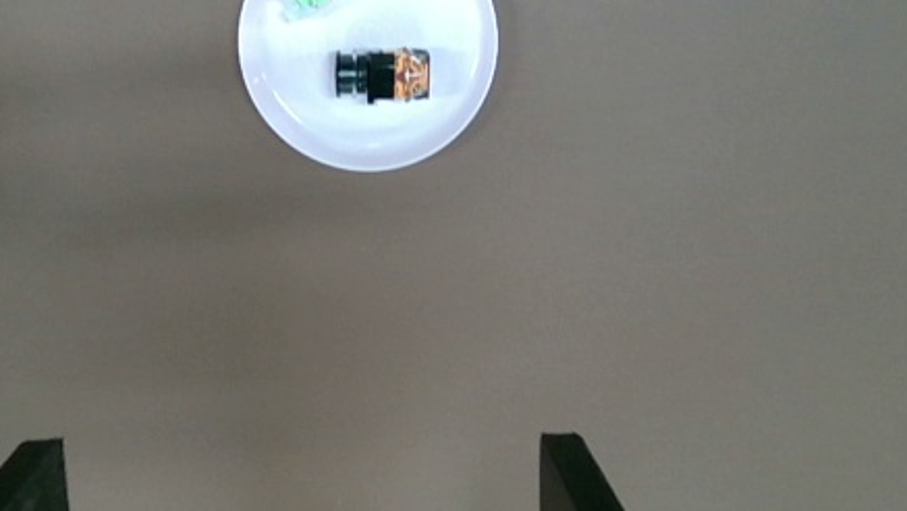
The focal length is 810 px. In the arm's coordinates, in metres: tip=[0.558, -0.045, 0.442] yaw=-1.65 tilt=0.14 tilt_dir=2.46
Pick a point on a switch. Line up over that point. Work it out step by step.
Switch: at (380, 75)
Spot straight below the gripper: (383, 99)
Error right in the picture: about -0.002 m
Error up in the picture: about 0.021 m
Picture right, in the arm's axes = (cos(yaw), sin(yaw)) = (cos(-1.65), sin(-1.65)) = (-0.079, -0.997)
Picture up, in the arm's axes = (-sin(yaw), cos(yaw)) = (0.997, -0.079)
Move = error right * picture right + error up * picture up = -0.002 * (-0.079, -0.997) + 0.021 * (0.997, -0.079) = (0.021, 0.000) m
New position = tip + move = (0.558, -0.045) + (0.021, 0.000) = (0.579, -0.045) m
Length of the move = sqrt(0.021^2 + 0.000^2) = 0.021 m
Already lined up (within 0.02 m)? 0.021 >= 0.02, so no
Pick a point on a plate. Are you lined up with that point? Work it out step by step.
Plate: at (457, 119)
Spot straight below the gripper: (383, 99)
Error right in the picture: about 0.054 m
Error up in the picture: about -0.013 m
Picture right, in the arm's axes = (cos(yaw), sin(yaw)) = (cos(-1.65), sin(-1.65)) = (-0.079, -0.997)
Picture up, in the arm's axes = (-sin(yaw), cos(yaw)) = (0.997, -0.079)
Move = error right * picture right + error up * picture up = 0.054 * (-0.079, -0.997) + (-0.013) * (0.997, -0.079) = (-0.017, -0.053) m
New position = tip + move = (0.558, -0.045) + (-0.017, -0.053) = (0.541, -0.098) m
Length of the move = sqrt((-0.017)^2 + (-0.053)^2) = 0.056 m
Lined up (within 0.02 m)? 0.056 >= 0.02, so no
